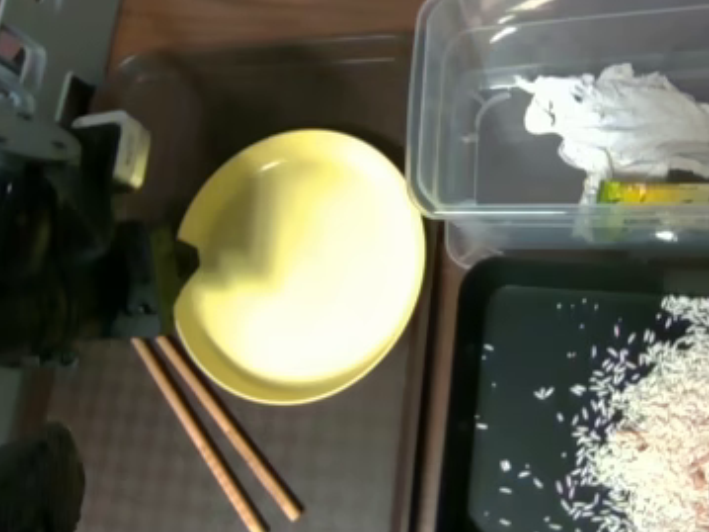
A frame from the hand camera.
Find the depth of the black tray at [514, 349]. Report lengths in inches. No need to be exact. 15
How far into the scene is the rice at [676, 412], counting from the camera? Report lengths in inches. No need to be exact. 14
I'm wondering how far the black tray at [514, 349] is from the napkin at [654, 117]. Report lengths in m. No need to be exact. 0.16
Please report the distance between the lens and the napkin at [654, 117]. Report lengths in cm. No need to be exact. 36
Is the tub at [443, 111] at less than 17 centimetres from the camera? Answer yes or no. no
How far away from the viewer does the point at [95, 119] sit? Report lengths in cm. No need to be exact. 37
